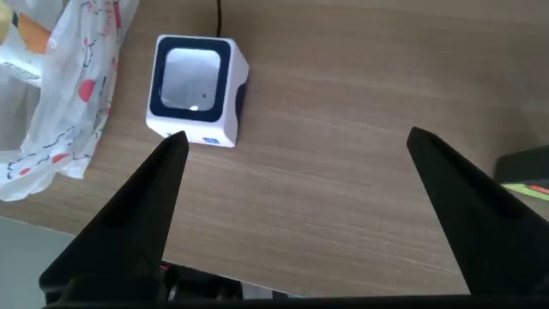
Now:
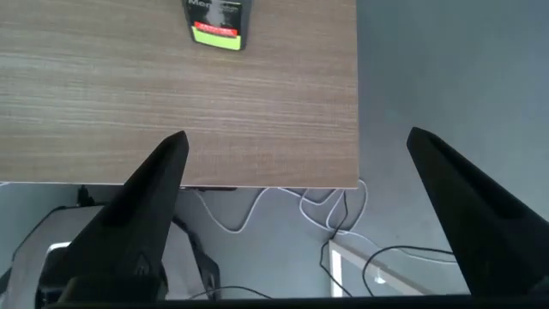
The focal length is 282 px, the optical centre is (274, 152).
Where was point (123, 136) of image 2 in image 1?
[407, 274]
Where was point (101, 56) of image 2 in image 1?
[389, 187]
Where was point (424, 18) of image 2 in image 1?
out of view
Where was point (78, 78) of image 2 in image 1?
[367, 207]
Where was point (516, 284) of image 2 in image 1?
on the gripper
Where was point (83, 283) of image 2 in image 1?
on the gripper
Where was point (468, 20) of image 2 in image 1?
out of view
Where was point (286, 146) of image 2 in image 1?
out of view
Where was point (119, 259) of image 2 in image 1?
on the gripper
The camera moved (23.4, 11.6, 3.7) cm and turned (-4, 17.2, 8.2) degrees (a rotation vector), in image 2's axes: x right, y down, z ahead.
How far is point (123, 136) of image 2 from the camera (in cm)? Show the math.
Same point in image 1: (407, 274)
Lens distortion: small
Corrected for the turn = (407, 274) rotated by (4, -17.2, -8.2) degrees = (325, 229)
Parallax in x = 325 - 123 = 202 px
Pixels from centre = 325 - 274 = 51 px
Depth = (focal length * move right - pixels from centre * move ahead) / parallax = (282 * 23.4 - 51 * 3.7) / 202 = (6598.8 - 188.7) / 202 = 6410.1 / 202 = 31.7 cm
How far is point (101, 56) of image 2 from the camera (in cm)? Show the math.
Same point in image 1: (389, 187)
Lens distortion: small
Corrected for the turn = (389, 187) rotated by (4, -17.2, -8.2) degrees = (301, 156)
Parallax in x = 301 - 101 = 200 px
Pixels from centre = 301 - 274 = 27 px
Depth = (focal length * move right - pixels from centre * move ahead) / parallax = (282 * 23.4 - 27 * 3.7) / 200 = (6598.8 - 99.9) / 200 = 6498.9 / 200 = 32.5 cm
